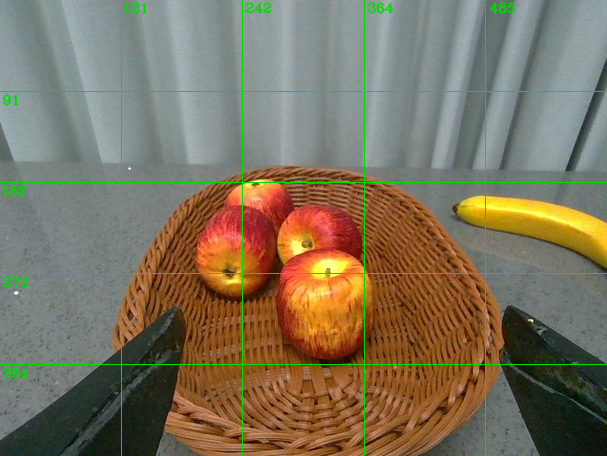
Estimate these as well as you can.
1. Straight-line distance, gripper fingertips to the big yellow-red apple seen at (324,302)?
13.7 cm
